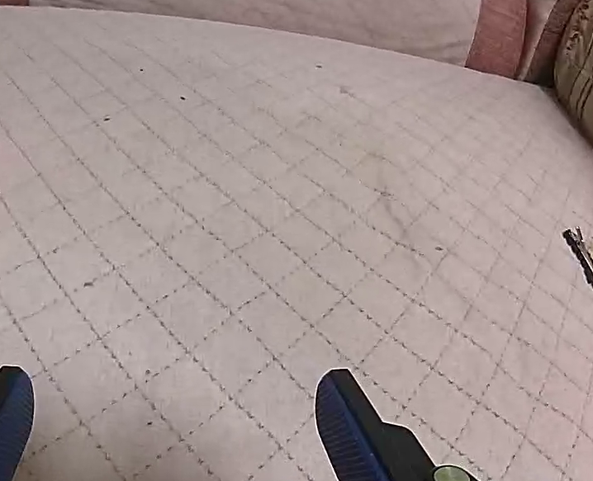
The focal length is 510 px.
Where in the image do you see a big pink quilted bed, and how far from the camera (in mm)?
[225,201], 349 mm

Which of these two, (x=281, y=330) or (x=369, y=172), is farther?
(x=369, y=172)

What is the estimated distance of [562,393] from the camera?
0.287 m

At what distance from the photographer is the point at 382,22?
0.639m

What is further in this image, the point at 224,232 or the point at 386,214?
the point at 386,214

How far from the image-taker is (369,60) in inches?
23.16

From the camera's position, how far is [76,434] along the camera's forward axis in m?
0.203

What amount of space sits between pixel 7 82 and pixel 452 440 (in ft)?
1.501

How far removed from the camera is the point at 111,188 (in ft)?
1.088

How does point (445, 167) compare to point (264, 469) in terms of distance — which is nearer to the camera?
point (264, 469)

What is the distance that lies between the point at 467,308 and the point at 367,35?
454mm

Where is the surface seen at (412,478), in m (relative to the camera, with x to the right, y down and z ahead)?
(0.022, 0.040, 0.080)

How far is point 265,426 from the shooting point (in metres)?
0.234

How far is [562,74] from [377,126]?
39.8cm

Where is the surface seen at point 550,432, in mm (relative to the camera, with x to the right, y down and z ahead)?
(159, 111, 264)

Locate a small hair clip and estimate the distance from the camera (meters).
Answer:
(585,257), 0.399 meters

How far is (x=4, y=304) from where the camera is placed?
24.2 cm

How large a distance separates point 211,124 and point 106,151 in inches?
3.72

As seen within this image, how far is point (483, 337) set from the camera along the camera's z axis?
308 mm
